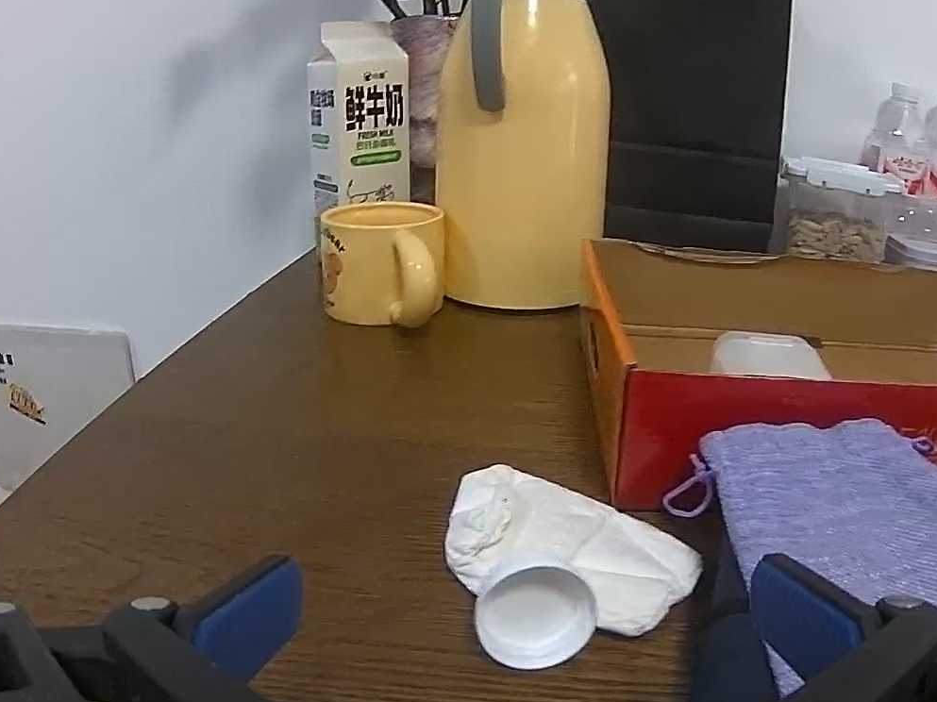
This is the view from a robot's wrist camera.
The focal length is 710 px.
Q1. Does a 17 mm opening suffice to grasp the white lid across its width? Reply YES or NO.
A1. NO

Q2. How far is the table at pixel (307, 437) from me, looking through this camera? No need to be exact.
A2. 364 mm

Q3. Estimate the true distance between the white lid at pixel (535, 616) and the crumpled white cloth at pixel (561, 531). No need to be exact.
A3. 60 mm

